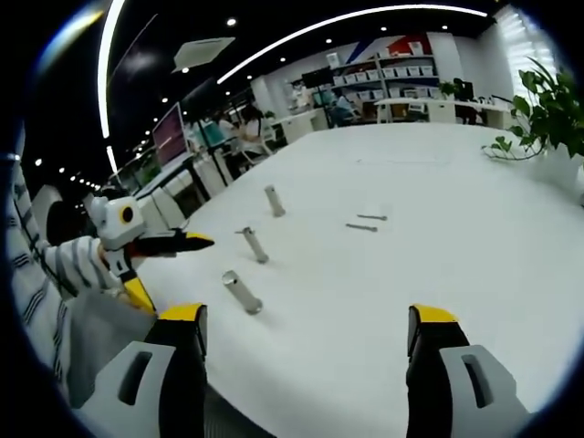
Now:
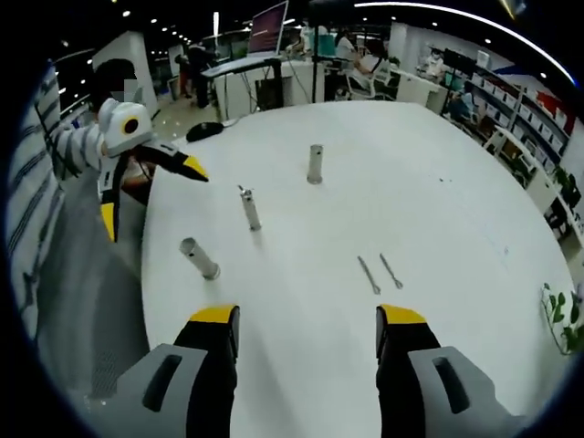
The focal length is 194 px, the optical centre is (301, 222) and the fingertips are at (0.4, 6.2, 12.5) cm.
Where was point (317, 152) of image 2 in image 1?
[271, 190]
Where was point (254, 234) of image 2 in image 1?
[265, 265]
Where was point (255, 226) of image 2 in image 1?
[263, 259]
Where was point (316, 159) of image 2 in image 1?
[273, 195]
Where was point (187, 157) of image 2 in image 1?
[186, 233]
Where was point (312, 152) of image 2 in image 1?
[268, 193]
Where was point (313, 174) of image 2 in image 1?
[277, 210]
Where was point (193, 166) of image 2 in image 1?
[197, 236]
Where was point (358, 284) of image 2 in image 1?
[357, 238]
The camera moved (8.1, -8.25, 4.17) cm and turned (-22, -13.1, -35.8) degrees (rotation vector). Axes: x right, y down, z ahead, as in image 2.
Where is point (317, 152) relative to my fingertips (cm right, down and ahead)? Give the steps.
Match in image 1: (271, 190)
Lens distortion: small
With the camera's turn undone = (271, 190) rotated by (22, 13.1, 35.8) degrees = (366, 109)
Parallax in x = 366 - 317 = 49 px
Pixels from centre = 366 - 301 = 65 px
Depth = (focal length * move right - pixels from centre * move ahead) / parallax = (194 * 8.1 - 65 * 4.17) / 49 = (1571.4 - 271.05) / 49 = 1300.35 / 49 = 26.5 cm
Right of the camera ~ 2.2 cm
Down from the camera ~ -10.0 cm
From the fingertips = (right, down, depth) - fingertips = (2.2, -10.0, 26.5) - (0.4, 6.2, 12.5) = (1.8, -16.2, 14.0) cm
Between the fingers? no
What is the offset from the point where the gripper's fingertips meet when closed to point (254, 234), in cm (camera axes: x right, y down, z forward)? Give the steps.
Match in image 1: (265, 265)
Lens distortion: small
With the camera's turn undone = (265, 265) rotated by (22, 13.1, 35.8) degrees = (312, 179)
Parallax in x = 312 - 254 = 58 px
Pixels from centre = 312 - 301 = 11 px
Depth = (focal length * move right - pixels from centre * move ahead) / parallax = (194 * 8.1 - 11 * 4.17) / 58 = (1571.4 - 45.87) / 58 = 1525.53 / 58 = 26.3 cm
Right of the camera ~ -6.5 cm
Down from the camera ~ 1.7 cm
From the fingertips = (right, down, depth) - fingertips = (-6.5, 1.7, 26.3) - (0.4, 6.2, 12.5) = (-6.9, -4.5, 13.8) cm
Between the fingers? no
